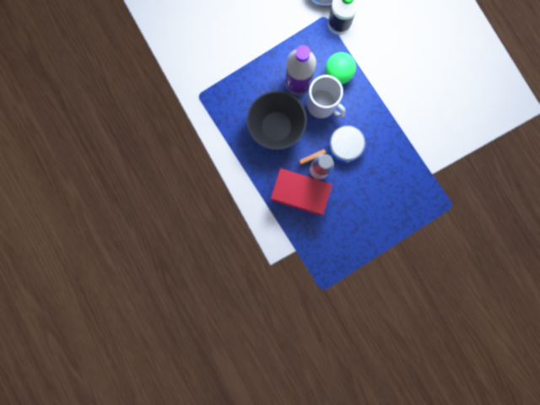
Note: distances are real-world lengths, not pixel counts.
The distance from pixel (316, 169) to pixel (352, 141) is 14.0 cm.
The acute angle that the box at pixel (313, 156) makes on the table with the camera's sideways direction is 24°.
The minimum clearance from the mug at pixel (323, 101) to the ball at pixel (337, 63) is 1.4 cm.
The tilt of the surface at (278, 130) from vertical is 90°.
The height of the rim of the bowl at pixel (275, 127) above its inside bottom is 6.1 cm.
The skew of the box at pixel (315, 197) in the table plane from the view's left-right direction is 18°.
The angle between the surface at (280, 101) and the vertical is 26°.
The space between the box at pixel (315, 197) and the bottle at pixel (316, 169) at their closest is 0.7 cm.
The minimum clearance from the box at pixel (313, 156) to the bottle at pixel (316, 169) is 0.7 cm.
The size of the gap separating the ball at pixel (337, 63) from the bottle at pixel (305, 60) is 3.4 cm.
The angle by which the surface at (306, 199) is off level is 0°.
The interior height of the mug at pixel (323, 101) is 8.7 cm.
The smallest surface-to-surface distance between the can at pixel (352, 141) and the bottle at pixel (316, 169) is 2.5 cm.
